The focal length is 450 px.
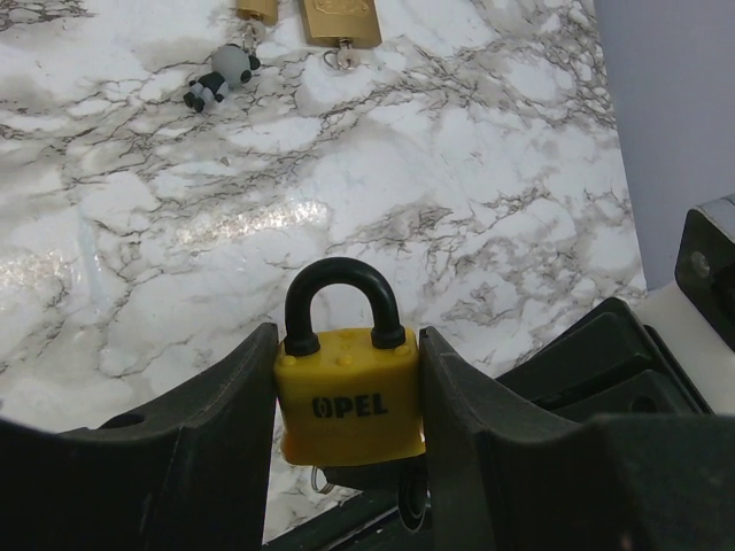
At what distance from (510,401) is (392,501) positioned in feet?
1.101

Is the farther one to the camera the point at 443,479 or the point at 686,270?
the point at 686,270

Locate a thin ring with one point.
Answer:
[322,482]

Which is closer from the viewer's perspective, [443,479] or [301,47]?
[443,479]

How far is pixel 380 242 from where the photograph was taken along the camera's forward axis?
0.382m

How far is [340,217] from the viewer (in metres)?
0.365

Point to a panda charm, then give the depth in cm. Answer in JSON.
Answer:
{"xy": [218, 78], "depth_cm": 30.5}

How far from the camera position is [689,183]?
54.4 centimetres

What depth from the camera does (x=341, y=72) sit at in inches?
14.65

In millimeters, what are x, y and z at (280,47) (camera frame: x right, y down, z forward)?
(-70, -181, 346)

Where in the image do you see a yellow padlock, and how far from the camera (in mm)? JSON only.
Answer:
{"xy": [347, 396], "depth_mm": 127}

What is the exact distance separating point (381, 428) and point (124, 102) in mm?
279

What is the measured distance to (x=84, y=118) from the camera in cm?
27.9

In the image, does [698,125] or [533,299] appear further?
[698,125]

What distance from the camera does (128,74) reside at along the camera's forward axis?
29.3 cm

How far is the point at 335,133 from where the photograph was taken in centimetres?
36.6

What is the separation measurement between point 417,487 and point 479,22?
452 millimetres

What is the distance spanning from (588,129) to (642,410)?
47.7cm

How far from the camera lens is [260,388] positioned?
110 millimetres

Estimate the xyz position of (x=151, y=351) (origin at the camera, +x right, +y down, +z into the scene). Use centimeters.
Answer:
(-14.3, 4.6, 29.2)
